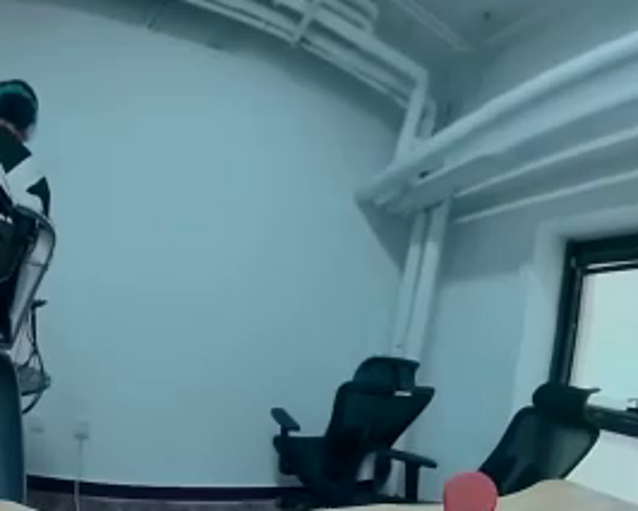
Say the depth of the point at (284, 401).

209.0 cm

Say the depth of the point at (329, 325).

225.9 cm

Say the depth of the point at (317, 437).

187.9 cm

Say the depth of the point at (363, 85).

260.9 cm

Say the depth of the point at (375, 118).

259.1 cm

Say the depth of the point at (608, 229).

134.9 cm

